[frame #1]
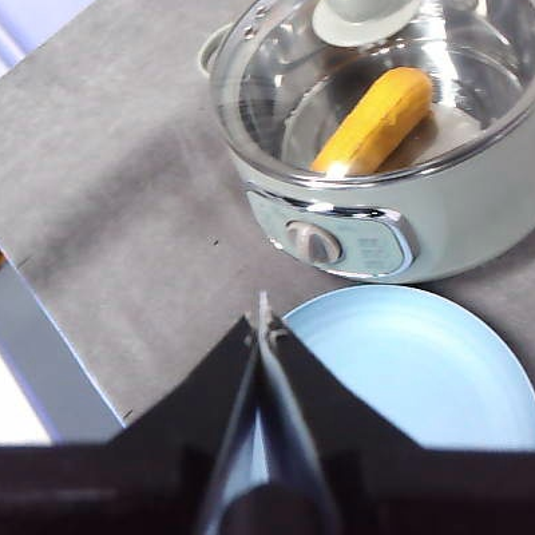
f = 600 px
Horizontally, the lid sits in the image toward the right.
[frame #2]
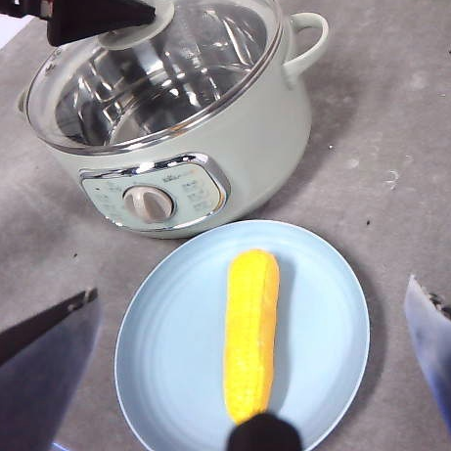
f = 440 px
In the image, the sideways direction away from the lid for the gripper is right.
